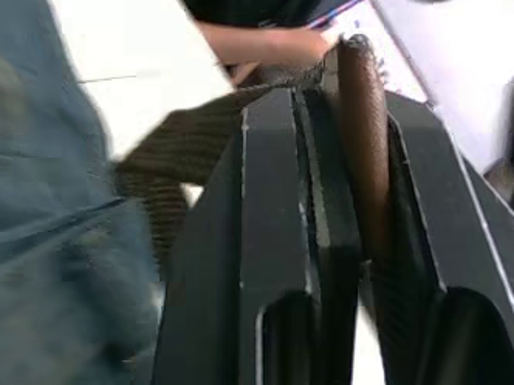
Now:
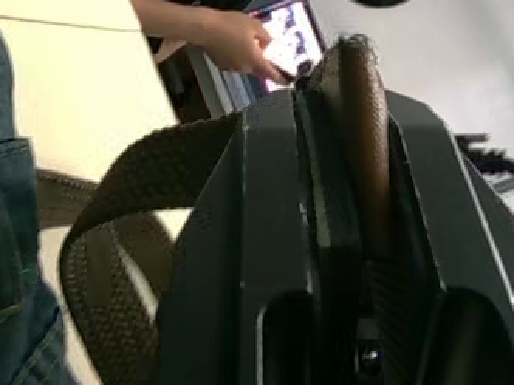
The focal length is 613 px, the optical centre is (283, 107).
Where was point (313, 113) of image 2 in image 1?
on the gripper
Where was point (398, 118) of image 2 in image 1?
on the gripper
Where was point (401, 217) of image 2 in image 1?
on the gripper
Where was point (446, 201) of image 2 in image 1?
on the gripper
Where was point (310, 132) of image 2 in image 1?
on the gripper
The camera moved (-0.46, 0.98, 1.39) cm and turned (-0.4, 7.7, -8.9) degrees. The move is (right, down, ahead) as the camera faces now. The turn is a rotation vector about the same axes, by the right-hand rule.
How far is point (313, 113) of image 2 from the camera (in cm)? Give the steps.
In image 1: it moves with the camera, so can't triangulate
Estimated depth ≈ 7.9 cm
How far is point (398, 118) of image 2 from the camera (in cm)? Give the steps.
In image 1: it moves with the camera, so can't triangulate
Estimated depth ≈ 7.6 cm
